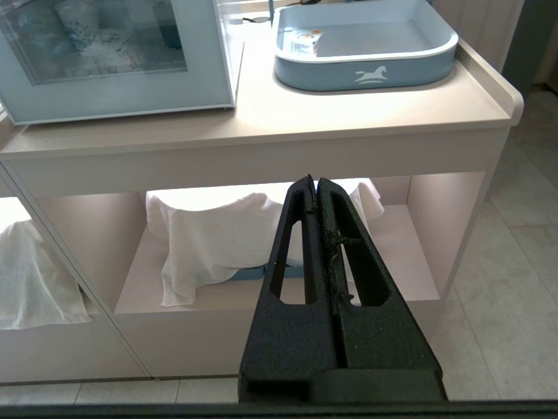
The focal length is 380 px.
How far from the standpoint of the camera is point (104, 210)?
0.927m

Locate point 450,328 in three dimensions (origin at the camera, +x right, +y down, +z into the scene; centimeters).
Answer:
(58.6, 40.8, 127.0)

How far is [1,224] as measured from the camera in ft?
3.000

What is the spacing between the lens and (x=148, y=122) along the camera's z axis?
63.1 centimetres

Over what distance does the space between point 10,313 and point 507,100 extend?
3.903 feet

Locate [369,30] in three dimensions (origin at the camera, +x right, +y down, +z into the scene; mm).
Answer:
(210, -417, 867)

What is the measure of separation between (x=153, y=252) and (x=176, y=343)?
26.3 cm

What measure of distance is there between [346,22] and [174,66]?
507mm

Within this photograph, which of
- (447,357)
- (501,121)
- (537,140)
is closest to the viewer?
(501,121)

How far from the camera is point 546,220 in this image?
1.548 meters

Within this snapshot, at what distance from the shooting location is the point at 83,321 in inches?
37.27

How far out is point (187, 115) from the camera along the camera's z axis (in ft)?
2.093

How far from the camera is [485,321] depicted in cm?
127.7

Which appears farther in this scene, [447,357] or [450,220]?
[447,357]

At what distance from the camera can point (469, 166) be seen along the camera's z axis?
62.0 centimetres

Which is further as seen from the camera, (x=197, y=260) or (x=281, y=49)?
(x=197, y=260)

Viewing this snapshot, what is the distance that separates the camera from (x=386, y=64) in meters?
0.637

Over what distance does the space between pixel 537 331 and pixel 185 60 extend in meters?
1.383

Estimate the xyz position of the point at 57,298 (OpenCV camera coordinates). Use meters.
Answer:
(-0.553, 0.221, 0.933)

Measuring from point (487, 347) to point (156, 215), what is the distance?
113.0 centimetres

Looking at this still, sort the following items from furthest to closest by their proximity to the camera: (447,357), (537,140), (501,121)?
(537,140) > (447,357) > (501,121)

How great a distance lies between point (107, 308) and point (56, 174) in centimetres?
41.9

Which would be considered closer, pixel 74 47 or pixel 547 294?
pixel 74 47
